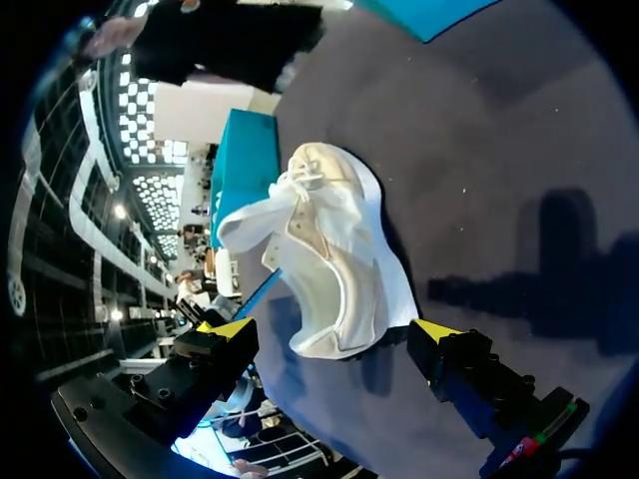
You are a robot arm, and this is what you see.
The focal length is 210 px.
[request] In three-dimensional space, how far apart are the spot at pixel (221, 252) and the spot at pixel (331, 150) in m? Just the number.
[reply] 1.835
[request] checking depth order, the spot at pixel (440, 114) or the spot at pixel (377, 359) nearer the camera?
[reply] spot at pixel (440, 114)
[request] Estimate the distance that separates the spot at pixel (395, 352) and the spot at pixel (257, 224). Give it in m. Just the number.
[reply] 0.211
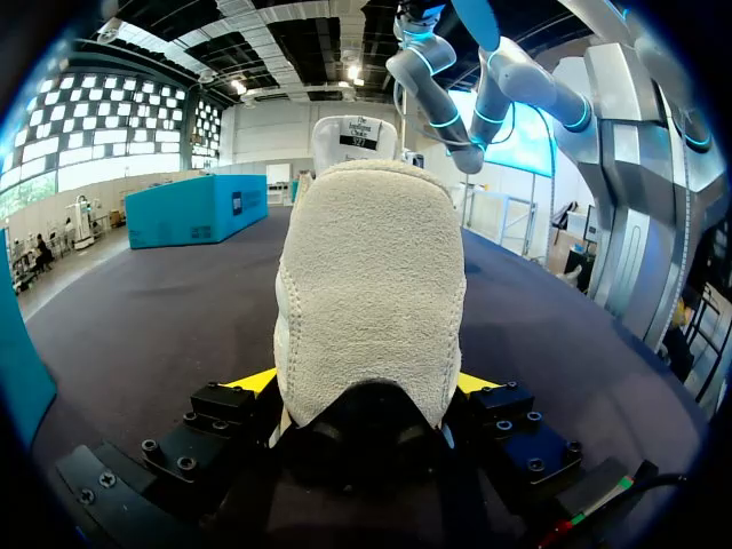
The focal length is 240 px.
[request] In three-dimensional space, how far apart are the spot at pixel (255, 133) and the spot at pixel (216, 370) in m? Just the number.
[reply] 8.423
[request] checking depth order, the spot at pixel (517, 178) or the spot at pixel (216, 370) nearer the camera?
[reply] spot at pixel (216, 370)
[request] Estimate the distance that separates the spot at pixel (494, 295) and the spot at pixel (380, 78). Give it in m. Just the number.
[reply] 7.775
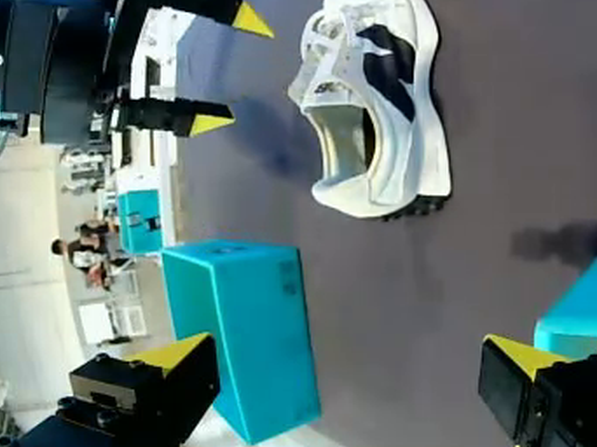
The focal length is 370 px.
[request] In three-dimensional space, how far apart are the spot at pixel (295, 175) and the spot at pixel (582, 119) in m? Just the number.
[reply] 0.399
[request] checking depth order, the spot at pixel (582, 119) or the spot at pixel (295, 175) nearer the camera?
[reply] spot at pixel (582, 119)
[request] Estimate the distance that separates the spot at pixel (461, 243) and the spot at pixel (320, 222). Give it in m. Just the number.
[reply] 0.221
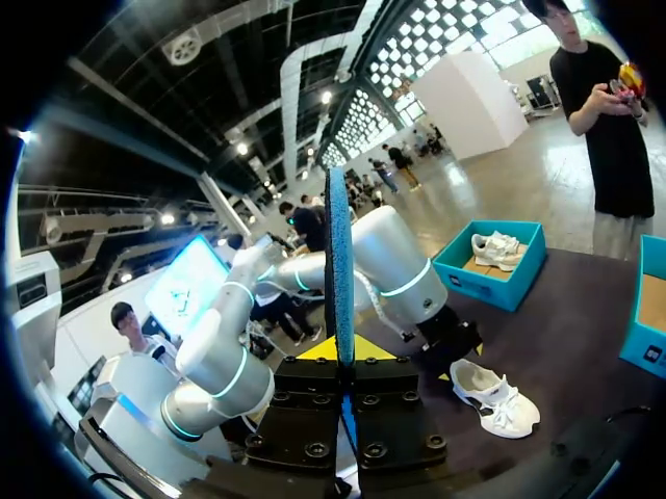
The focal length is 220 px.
[request] In three-dimensional space, how far apart are the spot at pixel (225, 159) and the spot at pixel (226, 151) in m? Just the number.
[reply] 0.269
[request] checking depth order, the spot at pixel (316, 86) or the spot at pixel (507, 167) nearer the camera?
[reply] spot at pixel (507, 167)
[request] Estimate the distance that separates the spot at pixel (524, 334) and the spot at pixel (507, 167). Give it in m. Just the number.
[reply] 4.123
